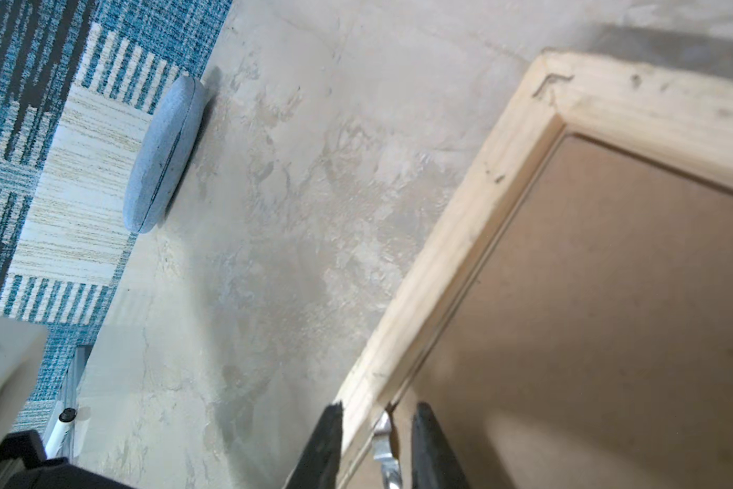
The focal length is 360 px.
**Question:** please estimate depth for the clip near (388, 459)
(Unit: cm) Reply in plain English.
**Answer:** From where the picture was taken, the clip near (388, 459) is about 11.6 cm away.

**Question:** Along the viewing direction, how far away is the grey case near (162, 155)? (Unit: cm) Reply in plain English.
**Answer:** Relative to the camera, the grey case near (162, 155) sits at a depth of 34.0 cm.

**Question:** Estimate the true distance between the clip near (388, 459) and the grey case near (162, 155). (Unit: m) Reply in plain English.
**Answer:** Straight-line distance, the clip near (388, 459) to the grey case near (162, 155): 0.335 m.

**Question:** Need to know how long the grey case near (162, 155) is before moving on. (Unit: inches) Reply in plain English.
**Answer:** End to end, the grey case near (162, 155) spans about 6.4 in.

